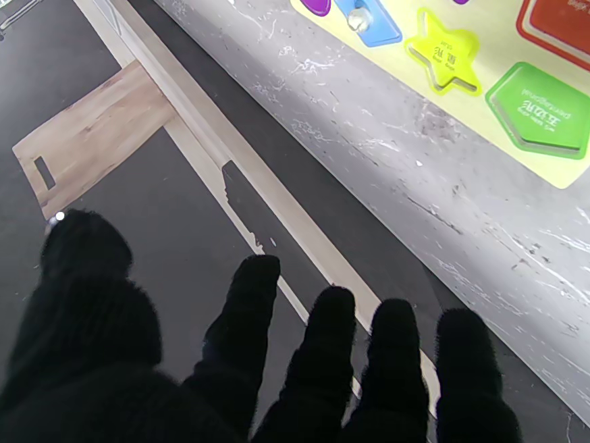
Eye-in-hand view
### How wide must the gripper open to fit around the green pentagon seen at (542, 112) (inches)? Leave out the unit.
1.8

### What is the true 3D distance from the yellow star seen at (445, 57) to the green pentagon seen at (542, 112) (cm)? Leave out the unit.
5.4

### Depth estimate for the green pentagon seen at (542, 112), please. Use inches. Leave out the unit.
6.3

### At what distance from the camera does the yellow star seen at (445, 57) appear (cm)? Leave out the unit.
18.6

